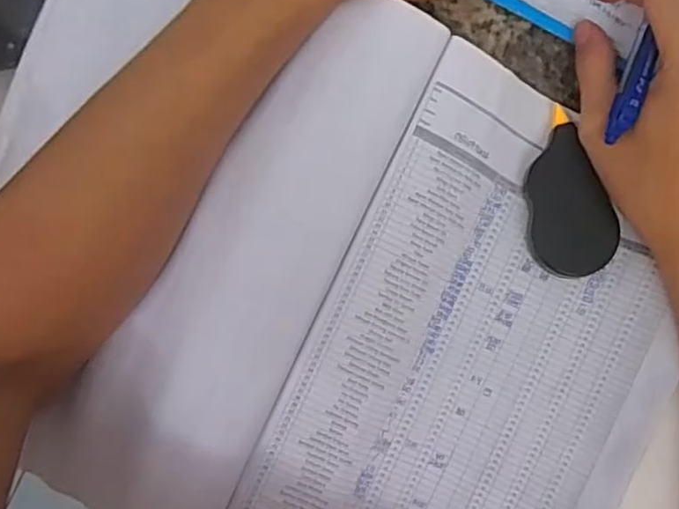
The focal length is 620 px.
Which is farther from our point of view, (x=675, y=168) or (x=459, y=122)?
(x=459, y=122)

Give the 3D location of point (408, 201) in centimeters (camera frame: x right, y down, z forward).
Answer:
(3.7, -2.7, 32.8)

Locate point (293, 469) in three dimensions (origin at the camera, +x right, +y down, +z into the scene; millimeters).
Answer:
(-23, 114, 322)

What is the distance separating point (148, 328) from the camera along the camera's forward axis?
323 millimetres

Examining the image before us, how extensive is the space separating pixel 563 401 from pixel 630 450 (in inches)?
1.69

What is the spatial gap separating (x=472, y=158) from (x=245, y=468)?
0.667 ft

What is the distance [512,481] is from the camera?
32.8 centimetres

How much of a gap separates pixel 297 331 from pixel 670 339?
0.654 feet

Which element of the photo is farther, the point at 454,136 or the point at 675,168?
the point at 454,136

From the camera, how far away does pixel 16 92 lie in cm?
34.7

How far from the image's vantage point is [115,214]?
0.30 metres

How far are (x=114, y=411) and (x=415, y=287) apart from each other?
0.544ft

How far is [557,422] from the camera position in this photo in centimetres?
32.7

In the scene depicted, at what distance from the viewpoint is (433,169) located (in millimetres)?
328

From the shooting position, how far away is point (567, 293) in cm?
33.6

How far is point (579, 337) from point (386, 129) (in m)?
0.15

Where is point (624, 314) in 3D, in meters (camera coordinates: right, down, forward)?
(0.158, 0.034, 0.327)

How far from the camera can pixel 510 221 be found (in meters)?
0.34

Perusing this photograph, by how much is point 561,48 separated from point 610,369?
181 millimetres

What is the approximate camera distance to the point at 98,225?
0.960 feet
